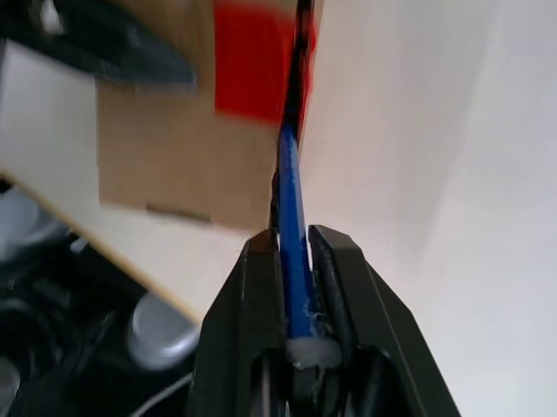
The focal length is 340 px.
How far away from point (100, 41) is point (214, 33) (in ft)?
0.128

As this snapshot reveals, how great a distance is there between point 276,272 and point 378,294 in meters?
0.020

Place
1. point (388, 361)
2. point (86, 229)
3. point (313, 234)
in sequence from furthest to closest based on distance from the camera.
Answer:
1. point (86, 229)
2. point (313, 234)
3. point (388, 361)

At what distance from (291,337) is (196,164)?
0.303 feet

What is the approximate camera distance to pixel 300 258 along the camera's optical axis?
76 mm

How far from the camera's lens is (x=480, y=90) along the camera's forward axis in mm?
181

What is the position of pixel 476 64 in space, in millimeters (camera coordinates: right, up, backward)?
(108, 76, -179)

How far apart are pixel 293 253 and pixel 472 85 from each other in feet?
0.540

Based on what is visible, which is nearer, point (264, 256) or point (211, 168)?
point (264, 256)

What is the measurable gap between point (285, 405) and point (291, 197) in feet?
0.165

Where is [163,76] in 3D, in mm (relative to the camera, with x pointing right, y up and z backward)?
(-40, 49, -126)

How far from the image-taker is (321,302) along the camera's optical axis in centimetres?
7.0

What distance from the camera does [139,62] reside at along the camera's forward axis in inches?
4.83

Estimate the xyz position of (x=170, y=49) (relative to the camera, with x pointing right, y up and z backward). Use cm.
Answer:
(-3.7, 5.7, -12.4)

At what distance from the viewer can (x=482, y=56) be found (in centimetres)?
17.7

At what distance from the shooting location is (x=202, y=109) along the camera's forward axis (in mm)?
130

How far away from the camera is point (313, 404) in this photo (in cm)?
6.2

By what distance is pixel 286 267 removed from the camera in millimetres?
74

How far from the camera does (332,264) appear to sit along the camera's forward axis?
0.072 metres

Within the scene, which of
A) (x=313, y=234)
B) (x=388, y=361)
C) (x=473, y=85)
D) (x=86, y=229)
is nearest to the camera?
(x=388, y=361)

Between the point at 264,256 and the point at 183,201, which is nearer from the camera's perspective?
the point at 264,256

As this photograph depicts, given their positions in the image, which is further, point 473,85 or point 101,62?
point 473,85
